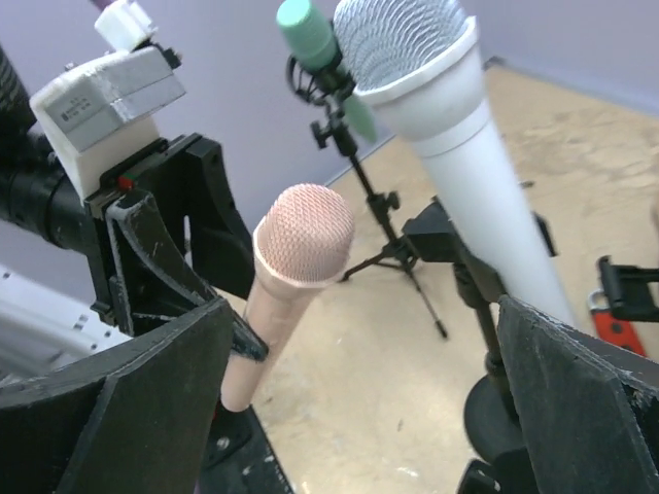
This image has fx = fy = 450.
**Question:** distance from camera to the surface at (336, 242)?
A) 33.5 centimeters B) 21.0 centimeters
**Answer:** B) 21.0 centimeters

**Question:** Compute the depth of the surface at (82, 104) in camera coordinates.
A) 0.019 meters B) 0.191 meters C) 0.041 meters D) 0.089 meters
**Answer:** B) 0.191 meters

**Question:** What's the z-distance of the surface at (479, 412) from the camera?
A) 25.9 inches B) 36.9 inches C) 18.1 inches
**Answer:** C) 18.1 inches

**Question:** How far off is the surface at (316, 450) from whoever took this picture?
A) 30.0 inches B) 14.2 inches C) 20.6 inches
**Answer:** C) 20.6 inches

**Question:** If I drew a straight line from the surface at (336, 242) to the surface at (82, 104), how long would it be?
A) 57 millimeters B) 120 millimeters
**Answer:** B) 120 millimeters

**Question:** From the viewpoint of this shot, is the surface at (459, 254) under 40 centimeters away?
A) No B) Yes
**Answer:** B) Yes

